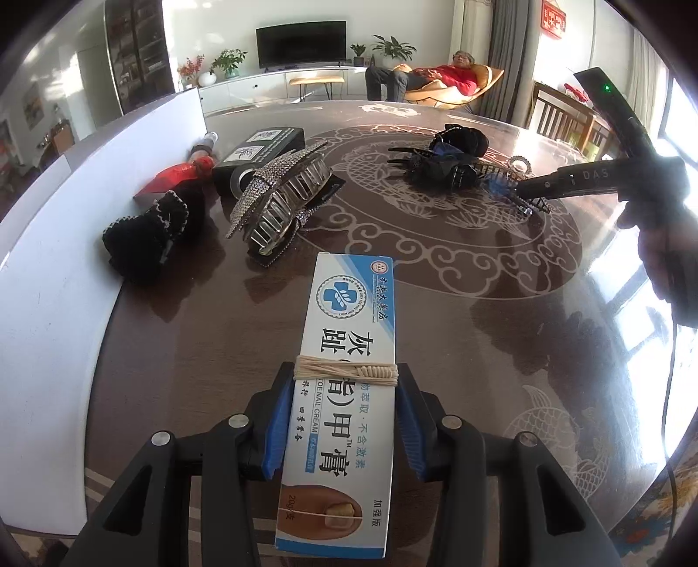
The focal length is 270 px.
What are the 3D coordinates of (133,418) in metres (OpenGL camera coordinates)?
(-0.120, -0.067, -0.110)

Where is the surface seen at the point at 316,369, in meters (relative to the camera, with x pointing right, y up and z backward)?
(-0.010, -0.026, -0.104)

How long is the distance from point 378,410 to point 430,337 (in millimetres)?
61

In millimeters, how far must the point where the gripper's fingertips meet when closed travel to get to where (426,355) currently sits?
46

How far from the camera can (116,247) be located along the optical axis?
128 mm

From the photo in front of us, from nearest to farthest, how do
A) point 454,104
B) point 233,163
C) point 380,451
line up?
1. point 380,451
2. point 233,163
3. point 454,104

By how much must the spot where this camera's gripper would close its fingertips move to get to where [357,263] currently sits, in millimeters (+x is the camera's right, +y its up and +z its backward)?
(8, 55, -6)

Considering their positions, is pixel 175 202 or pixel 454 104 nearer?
pixel 175 202

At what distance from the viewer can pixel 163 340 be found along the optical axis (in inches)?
5.47

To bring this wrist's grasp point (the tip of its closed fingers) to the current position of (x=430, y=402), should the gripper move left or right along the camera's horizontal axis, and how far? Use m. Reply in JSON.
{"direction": "right", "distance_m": 0.031}

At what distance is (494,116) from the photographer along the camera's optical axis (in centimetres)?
177.2

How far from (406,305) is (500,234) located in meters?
0.12

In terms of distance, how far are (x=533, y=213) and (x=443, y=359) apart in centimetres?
21.5

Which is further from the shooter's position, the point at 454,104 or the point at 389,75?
the point at 454,104

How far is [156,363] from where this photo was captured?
13.0 cm

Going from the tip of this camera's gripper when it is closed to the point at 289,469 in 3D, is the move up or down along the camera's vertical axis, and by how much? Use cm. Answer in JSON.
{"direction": "down", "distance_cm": 2.6}

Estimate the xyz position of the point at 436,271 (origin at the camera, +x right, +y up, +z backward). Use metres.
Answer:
(0.062, 0.021, -0.168)

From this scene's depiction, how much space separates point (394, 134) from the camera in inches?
12.49

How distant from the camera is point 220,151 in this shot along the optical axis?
301 mm

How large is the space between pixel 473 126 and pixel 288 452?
0.58 meters

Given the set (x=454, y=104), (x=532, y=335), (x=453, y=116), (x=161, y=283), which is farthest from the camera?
(x=454, y=104)

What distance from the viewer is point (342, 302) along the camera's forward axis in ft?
0.41

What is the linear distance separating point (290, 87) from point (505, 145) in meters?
2.53

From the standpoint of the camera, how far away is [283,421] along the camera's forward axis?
87mm

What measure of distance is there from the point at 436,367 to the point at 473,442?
0.225 feet

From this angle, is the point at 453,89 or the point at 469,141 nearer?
the point at 469,141

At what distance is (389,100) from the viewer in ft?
4.62
